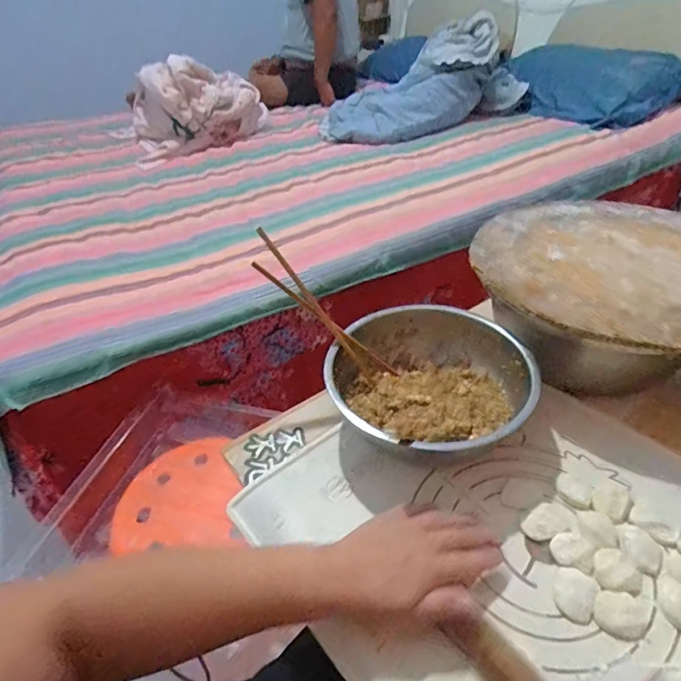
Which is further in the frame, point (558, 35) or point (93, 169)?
point (558, 35)

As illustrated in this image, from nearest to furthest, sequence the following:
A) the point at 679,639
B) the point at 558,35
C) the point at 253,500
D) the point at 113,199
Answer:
the point at 679,639 → the point at 253,500 → the point at 113,199 → the point at 558,35

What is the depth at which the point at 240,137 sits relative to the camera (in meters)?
1.626

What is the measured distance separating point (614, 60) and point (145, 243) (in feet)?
5.497

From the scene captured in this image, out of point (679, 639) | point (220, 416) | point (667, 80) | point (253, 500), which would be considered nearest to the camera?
point (679, 639)

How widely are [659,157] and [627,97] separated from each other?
25.5 cm

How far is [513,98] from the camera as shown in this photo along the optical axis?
1.670 meters

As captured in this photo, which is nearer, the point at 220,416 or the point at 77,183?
the point at 220,416

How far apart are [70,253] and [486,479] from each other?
934mm

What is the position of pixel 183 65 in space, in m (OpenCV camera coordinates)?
(-0.478, -0.835, 1.407)

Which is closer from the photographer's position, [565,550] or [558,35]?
[565,550]

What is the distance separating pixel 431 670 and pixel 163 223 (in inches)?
40.88

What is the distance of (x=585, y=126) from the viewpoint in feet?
4.928

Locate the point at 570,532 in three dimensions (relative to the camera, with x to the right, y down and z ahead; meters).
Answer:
(0.215, 0.180, 0.433)

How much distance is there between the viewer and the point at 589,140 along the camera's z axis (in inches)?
56.13

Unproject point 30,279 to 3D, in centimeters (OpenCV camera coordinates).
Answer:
(-59.9, -11.8, 89.6)

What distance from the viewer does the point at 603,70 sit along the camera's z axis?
1603 mm

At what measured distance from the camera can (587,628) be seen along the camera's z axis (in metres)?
0.377

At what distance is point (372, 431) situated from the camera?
494 millimetres

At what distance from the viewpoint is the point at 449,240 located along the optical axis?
1.077m

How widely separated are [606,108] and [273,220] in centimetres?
121.4

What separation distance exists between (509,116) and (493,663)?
171.7 cm

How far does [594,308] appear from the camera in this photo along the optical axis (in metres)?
0.499
